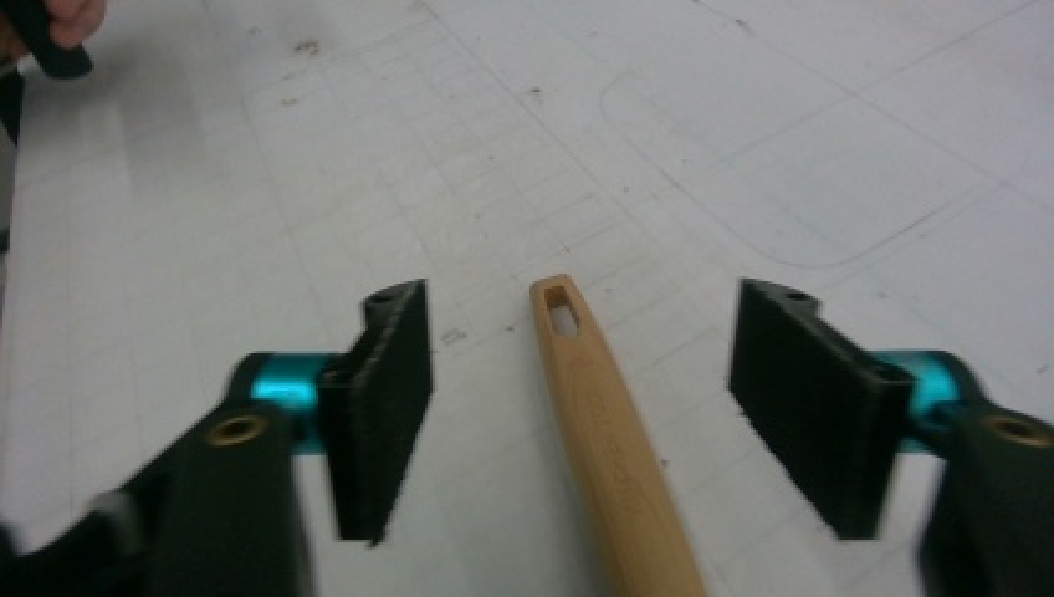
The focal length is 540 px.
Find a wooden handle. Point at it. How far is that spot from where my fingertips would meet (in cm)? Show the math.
Where the fingertips would meet: at (569, 339), depth ≈ 11.2 cm
Wooden handle: at (650, 560), depth ≈ 12.7 cm
Forward = object depth − fingertip depth = 12.7 − 11.2 = 1.5 cm
Right of the fingertips ≈ 2.0 cm
Down from the fingertips ≈ 5.4 cm
Total distance = √(forward² + right² + down²) = √(1.5² + 2.0² + 5.4²) = 6.0 cm
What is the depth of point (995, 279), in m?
0.178
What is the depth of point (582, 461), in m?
0.146
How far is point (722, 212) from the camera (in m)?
0.213
